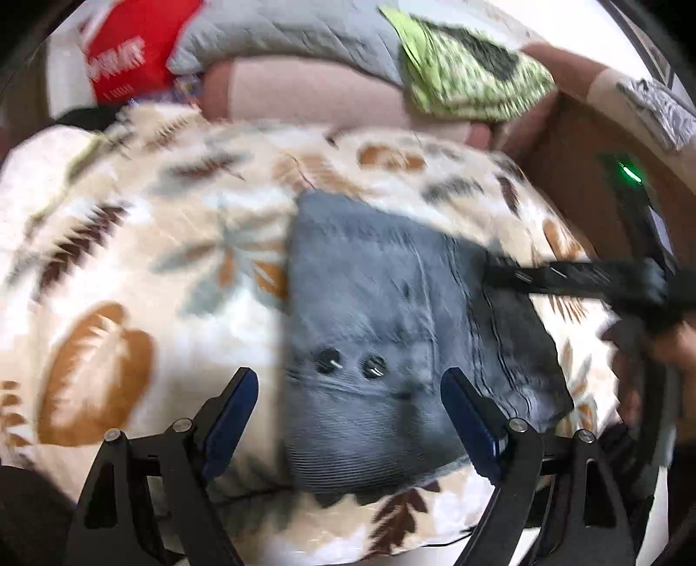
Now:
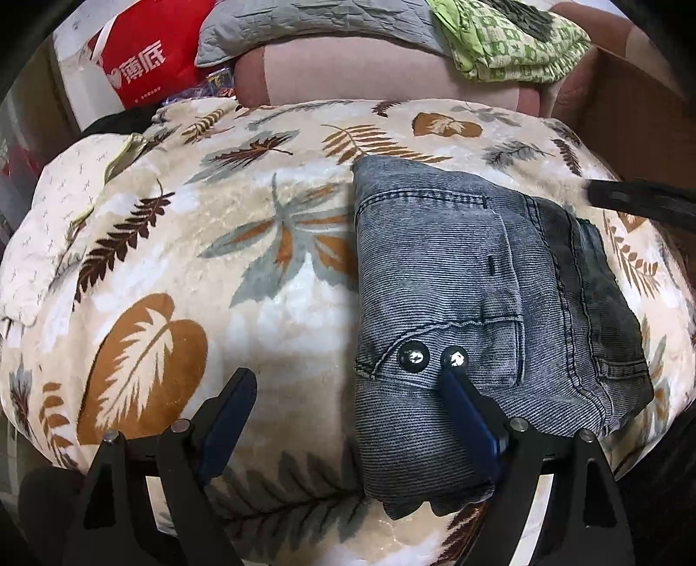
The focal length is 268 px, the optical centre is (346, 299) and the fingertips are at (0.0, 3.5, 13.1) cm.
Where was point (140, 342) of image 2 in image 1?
[94, 347]
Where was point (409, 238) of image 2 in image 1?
[336, 267]
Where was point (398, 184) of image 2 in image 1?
[332, 221]
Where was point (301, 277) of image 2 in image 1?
[240, 298]
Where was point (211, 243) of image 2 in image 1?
[162, 258]
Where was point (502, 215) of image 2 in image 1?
[421, 253]
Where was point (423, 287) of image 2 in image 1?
[346, 308]
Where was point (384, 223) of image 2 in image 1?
[316, 254]
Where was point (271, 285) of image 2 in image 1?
[213, 303]
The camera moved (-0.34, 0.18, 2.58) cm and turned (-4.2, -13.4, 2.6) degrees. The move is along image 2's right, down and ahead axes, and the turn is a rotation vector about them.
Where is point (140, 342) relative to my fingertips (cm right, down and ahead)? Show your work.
In image 1: (94, 347)
Lens distortion: too large to triangulate
Depth by eye ~ 15.6 cm
Right of the camera ~ -15.6 cm
Down from the camera ~ 3.2 cm
From the fingertips = (right, down, depth) - fingertips = (-15.6, 3.2, 15.6) - (0.0, 3.5, 13.1) = (-15.6, -0.3, 2.5) cm
Between the fingers? no
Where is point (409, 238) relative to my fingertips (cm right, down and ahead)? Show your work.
In image 1: (336, 267)
Lens distortion: too large to triangulate
Depth by eye ~ 13.6 cm
Right of the camera = (x - centre x) * depth / focal length = (409 - 346) * 13.6 / 268 = 3.2 cm
Down from the camera = (y - centre y) * depth / focal length = (238 - 299) * 13.6 / 268 = -3.1 cm
From the fingertips = (right, down, depth) - fingertips = (3.2, -3.1, 13.6) - (0.0, 3.5, 13.1) = (3.2, -6.6, 0.5) cm
Between the fingers? no
